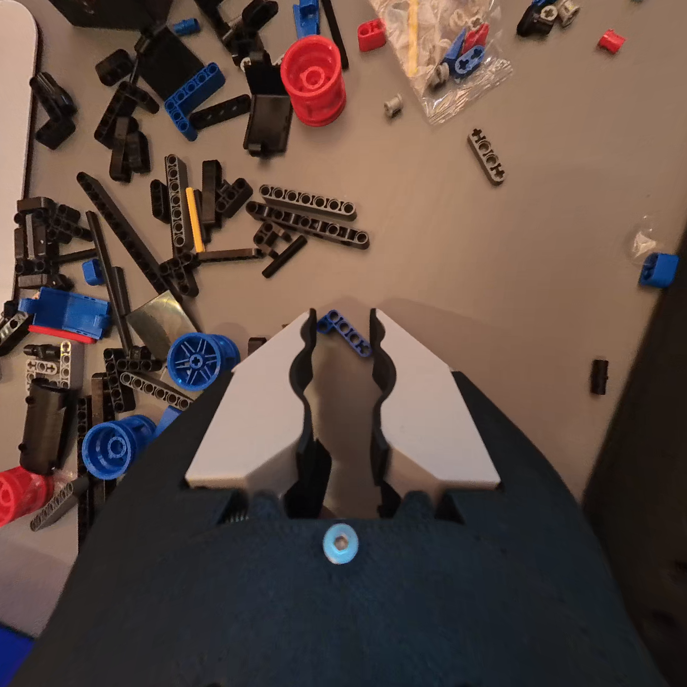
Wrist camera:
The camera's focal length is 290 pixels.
**Give the depth of the small blue L-shaped beam located at 344,332 relative to the camera. A rough figure will do.**
15 cm

**am i right that point 466,55 is further from camera than point 132,100**
no

**What depth would a depth sensor at the camera report for point 492,362? A rough figure will do.**
14 cm

